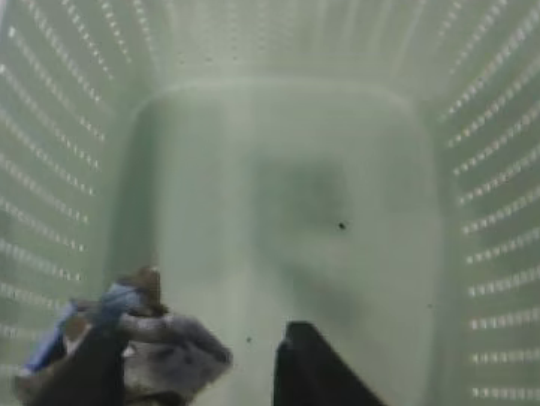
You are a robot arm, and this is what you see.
**Question:** between the spot at pixel column 326, row 150 and the spot at pixel column 8, row 337 which is further from camera
**Answer:** the spot at pixel column 326, row 150

**Question:** What's the straight distance from the spot at pixel column 29, row 119 over to the spot at pixel column 326, row 150? Roughly is fine. Say it as you would aloud.
**Answer:** eleven centimetres

**Question:** Give me the range from the camera to the spot at pixel column 210, row 0. Roughly is fine. Say it as you would aloud.
**Answer:** twenty-five centimetres

**Question:** Seen from the camera, which is farther off, the spot at pixel column 29, row 119 or the spot at pixel column 264, row 301?
**Answer:** the spot at pixel column 264, row 301

**Question:** Guess how far the spot at pixel column 244, row 134 is from the lens. Roughly is fine. Say it as you would aloud.
**Answer:** twenty-seven centimetres

**Question:** In this picture, how far from the camera is the spot at pixel column 383, row 146? Roughly is fine. Say it as you would aloud.
**Answer:** twenty-seven centimetres

